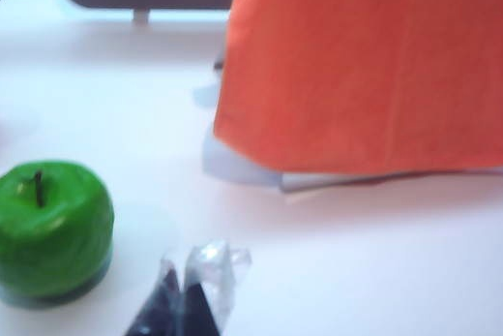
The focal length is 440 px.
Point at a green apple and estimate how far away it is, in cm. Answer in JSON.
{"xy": [44, 219], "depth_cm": 24.6}
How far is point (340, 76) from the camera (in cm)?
34.7
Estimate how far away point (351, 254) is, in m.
0.325
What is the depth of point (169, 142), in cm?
41.5
